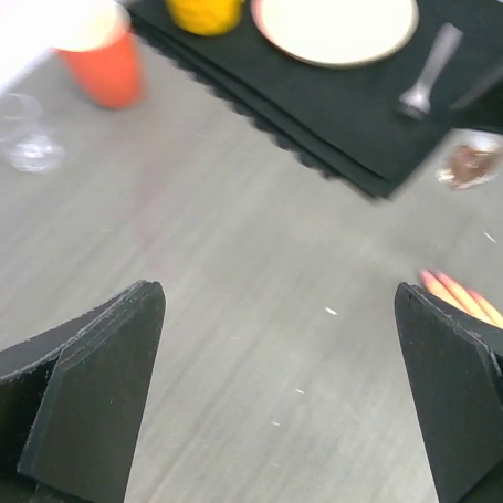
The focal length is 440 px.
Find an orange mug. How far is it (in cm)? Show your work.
Location: (97, 49)
Opposite edges: (73, 74), (132, 34)
Size in the image = √((132 - 73)² + (74 - 34)²) = 71 px
Actual size ≈ 7.8 cm
Depth = focal length × actual size / size in the image = 440 × 7.8 / 71 = 48.3 cm
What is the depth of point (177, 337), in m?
0.416
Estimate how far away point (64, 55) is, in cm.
45.6
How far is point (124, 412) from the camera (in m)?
0.112
